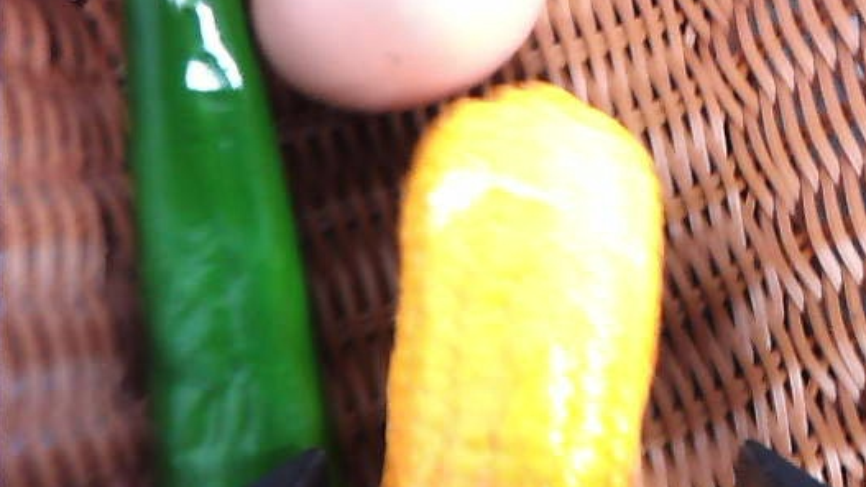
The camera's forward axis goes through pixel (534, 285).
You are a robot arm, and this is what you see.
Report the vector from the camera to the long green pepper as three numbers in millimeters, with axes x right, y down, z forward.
(-56, -6, 134)

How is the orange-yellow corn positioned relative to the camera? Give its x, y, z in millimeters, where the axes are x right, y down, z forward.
(-2, 16, 122)

